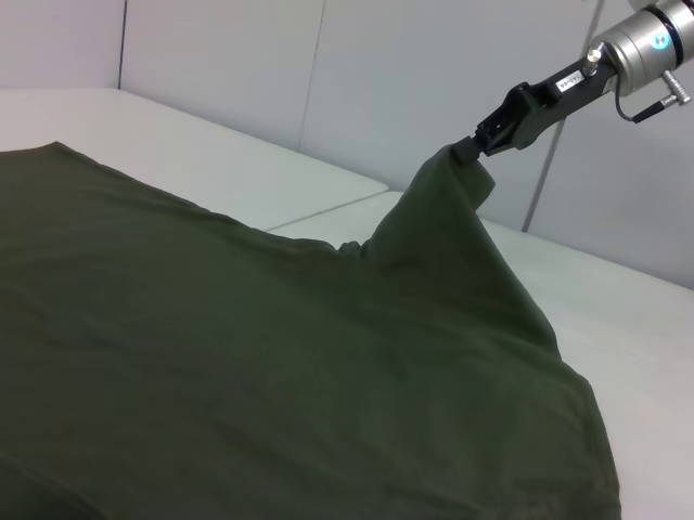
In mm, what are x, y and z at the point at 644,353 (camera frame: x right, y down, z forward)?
(272, 80, 594)

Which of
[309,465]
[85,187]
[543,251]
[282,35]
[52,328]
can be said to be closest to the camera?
[309,465]

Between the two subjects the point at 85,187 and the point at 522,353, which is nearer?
the point at 522,353

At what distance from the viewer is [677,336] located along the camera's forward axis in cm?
64.8

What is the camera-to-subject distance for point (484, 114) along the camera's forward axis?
858 mm

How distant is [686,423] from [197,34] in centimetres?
87.5

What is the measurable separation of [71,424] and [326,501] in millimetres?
142

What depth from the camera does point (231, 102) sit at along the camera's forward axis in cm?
105.4

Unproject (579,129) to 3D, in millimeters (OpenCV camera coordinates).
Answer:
(291, -164, 808)

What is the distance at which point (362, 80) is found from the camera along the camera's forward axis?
3.056 feet

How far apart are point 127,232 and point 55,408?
0.861 ft

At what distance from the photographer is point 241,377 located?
426 millimetres

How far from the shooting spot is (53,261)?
51.9 cm

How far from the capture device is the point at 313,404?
0.415m

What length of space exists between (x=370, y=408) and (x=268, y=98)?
0.701 metres

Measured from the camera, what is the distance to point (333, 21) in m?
0.928

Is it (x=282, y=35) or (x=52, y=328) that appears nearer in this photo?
(x=52, y=328)

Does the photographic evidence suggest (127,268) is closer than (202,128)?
Yes

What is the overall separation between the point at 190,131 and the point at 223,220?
0.385 meters

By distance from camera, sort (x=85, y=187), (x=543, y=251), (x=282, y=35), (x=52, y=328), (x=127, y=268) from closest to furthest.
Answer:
(x=52, y=328), (x=127, y=268), (x=85, y=187), (x=543, y=251), (x=282, y=35)

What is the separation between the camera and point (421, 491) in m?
0.362

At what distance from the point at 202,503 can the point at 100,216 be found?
37.2cm

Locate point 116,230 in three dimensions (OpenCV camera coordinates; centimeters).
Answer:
(-20.1, -3.1, 59.8)
